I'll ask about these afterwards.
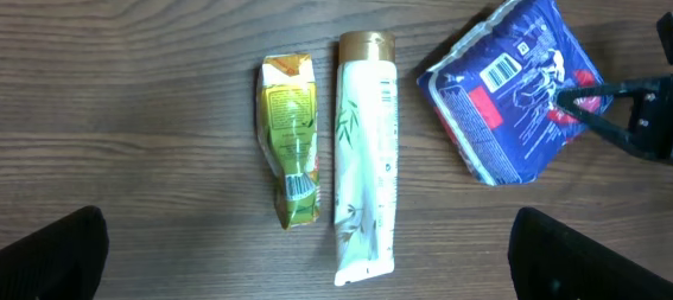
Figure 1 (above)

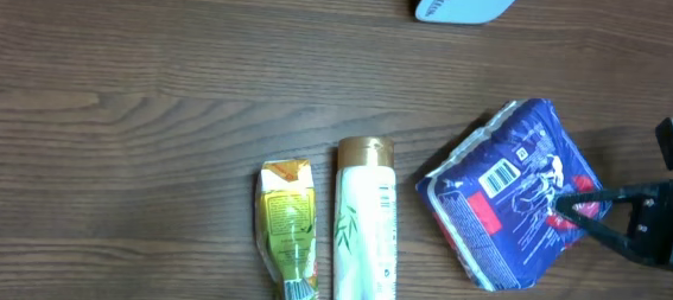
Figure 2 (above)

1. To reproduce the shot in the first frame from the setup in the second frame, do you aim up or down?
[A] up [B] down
[B]
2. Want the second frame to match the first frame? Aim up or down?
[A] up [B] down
[B]
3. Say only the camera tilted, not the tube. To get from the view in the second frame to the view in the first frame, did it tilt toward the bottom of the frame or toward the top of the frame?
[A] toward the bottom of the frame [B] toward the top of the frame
[A]
